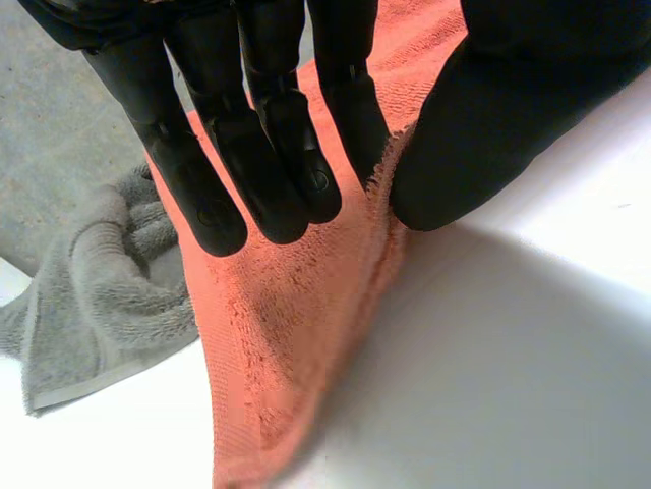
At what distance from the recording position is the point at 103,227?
0.839ft

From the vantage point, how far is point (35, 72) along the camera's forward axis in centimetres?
50.8

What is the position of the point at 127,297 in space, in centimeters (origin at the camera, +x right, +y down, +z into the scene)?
(-11.3, 2.9, 22.6)

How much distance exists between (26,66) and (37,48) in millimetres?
27

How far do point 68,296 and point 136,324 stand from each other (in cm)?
6.8

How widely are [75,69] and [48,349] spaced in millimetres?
436

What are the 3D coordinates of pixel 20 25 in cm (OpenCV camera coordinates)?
(-37.6, -27.3, 48.8)

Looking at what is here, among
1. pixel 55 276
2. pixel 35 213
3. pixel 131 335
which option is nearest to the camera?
pixel 131 335

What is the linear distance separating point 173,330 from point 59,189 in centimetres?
47.8

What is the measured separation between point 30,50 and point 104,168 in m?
0.162

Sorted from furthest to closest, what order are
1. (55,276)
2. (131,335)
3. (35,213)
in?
(35,213)
(55,276)
(131,335)

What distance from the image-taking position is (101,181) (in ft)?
1.907

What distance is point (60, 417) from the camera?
21.8 centimetres

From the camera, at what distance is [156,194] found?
372 mm

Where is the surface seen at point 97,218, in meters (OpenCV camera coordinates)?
(-0.151, -0.019, 0.261)

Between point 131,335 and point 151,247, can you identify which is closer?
point 131,335

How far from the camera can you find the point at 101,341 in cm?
23.1

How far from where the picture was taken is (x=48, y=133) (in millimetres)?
537

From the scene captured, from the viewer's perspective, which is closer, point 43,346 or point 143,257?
point 43,346

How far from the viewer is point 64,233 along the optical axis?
0.257 metres

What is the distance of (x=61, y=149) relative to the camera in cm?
54.9

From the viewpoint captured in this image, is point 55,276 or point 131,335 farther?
point 55,276

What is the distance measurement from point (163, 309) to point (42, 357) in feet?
0.296
